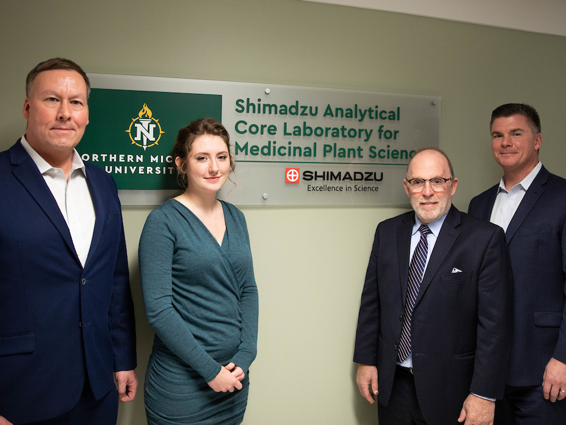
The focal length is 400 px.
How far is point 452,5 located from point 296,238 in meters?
1.62

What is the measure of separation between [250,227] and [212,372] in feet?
2.59

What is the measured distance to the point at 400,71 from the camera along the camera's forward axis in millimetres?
2249

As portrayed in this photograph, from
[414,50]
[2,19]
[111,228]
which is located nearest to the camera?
[111,228]

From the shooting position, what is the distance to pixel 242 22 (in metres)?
2.01

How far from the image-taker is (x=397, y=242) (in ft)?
6.10

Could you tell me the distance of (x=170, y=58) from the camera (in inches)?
75.9

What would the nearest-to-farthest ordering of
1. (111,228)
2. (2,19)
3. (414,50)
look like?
1. (111,228)
2. (2,19)
3. (414,50)

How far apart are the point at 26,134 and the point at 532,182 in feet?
7.18

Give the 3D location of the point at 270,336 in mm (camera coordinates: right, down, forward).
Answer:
(-66, 659, 2106)

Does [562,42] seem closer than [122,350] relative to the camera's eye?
No

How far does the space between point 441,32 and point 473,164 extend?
0.79 metres

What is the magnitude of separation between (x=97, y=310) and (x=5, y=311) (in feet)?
0.91

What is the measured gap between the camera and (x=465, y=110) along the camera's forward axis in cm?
236

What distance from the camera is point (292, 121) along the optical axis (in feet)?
6.86

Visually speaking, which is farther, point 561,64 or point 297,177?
point 561,64

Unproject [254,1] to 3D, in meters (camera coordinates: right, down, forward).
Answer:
(-0.15, -1.08, 2.02)

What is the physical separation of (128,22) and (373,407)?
2.40m

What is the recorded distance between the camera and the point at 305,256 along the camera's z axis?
7.04 ft

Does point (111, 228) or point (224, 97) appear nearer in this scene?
point (111, 228)

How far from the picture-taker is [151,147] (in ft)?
6.24

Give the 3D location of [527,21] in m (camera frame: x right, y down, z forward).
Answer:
(1.47, -1.15, 2.42)

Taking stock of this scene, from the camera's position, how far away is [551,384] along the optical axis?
1.76 m
